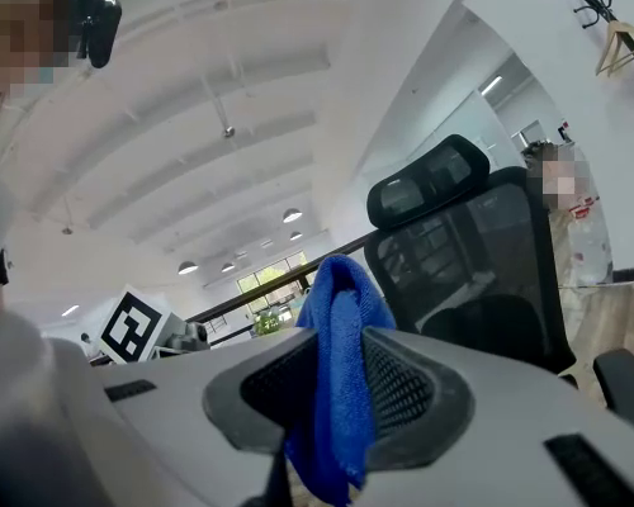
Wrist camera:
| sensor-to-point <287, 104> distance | 2.78 meters |
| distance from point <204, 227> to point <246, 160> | 2.43 meters |
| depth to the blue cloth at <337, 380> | 0.10 meters |
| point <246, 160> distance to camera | 3.78 meters |
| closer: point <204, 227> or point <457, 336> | Point <457, 336> |
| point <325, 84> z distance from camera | 2.52 meters |
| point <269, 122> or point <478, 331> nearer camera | Point <478, 331> |
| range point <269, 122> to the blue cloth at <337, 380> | 3.98 meters |
